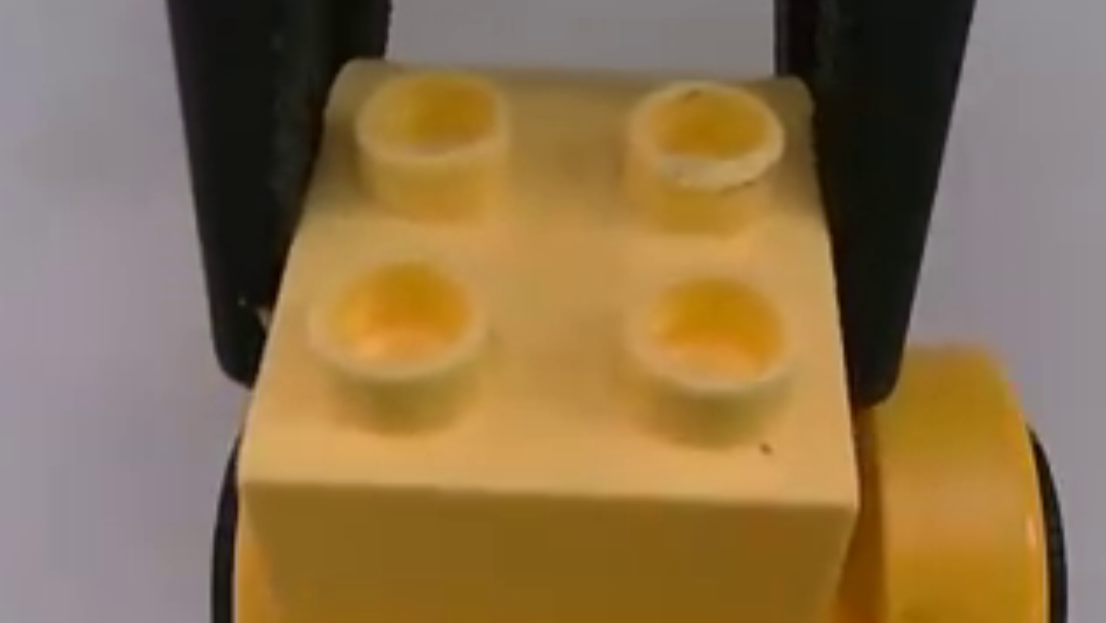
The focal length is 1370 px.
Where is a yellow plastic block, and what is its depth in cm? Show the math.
Pixel: (551, 425)
Endpoints: (265, 359), (845, 388)
Size in the image = √((845 - 265)² + (388 - 359)²) = 581 px
Physical size ≈ 3.2 cm
Depth = focal length × physical size / size in the image = 1370 × 3.2 / 581 = 7.5 cm
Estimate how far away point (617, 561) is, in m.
0.07
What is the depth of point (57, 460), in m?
0.13
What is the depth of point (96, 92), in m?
0.17
